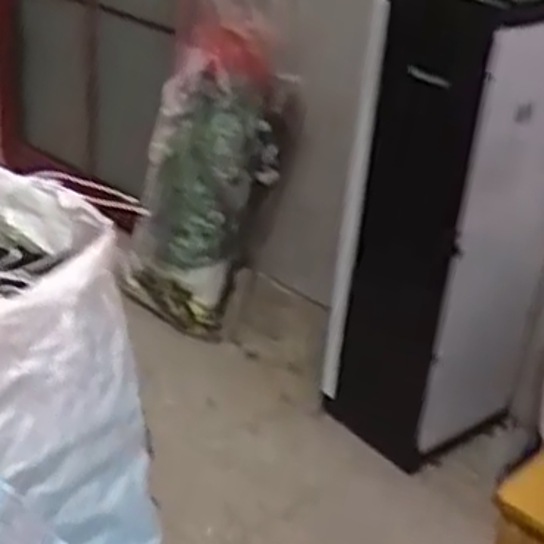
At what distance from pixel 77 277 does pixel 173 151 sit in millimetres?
1220

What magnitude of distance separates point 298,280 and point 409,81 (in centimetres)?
68.9

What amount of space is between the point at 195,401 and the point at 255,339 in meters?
0.20

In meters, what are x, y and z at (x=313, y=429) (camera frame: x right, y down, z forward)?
(0.074, 0.283, 1.732)

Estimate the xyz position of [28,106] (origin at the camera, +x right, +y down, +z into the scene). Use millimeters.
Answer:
(-584, -397, 2296)

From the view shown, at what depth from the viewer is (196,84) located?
1.83 m

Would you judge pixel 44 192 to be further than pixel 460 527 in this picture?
No

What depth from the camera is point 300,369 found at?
74.09 inches

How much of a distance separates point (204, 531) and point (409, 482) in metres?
0.37

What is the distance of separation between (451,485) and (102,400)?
1.09 metres

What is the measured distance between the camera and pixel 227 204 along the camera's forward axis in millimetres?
1846

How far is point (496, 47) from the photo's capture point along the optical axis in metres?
1.32

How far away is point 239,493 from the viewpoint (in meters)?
1.66

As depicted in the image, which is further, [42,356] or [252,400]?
[252,400]

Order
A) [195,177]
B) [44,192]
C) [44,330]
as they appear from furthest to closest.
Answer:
[195,177], [44,192], [44,330]

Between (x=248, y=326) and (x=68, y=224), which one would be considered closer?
(x=68, y=224)

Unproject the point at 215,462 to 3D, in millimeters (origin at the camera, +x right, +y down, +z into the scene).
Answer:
(-99, 335, 1696)

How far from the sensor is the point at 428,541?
1.53 m

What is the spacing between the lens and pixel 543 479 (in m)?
0.94

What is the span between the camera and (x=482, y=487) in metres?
1.62

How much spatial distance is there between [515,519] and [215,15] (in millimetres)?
1135

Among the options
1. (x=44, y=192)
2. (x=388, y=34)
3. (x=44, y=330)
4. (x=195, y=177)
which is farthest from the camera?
(x=195, y=177)

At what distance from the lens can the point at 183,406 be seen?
1772mm
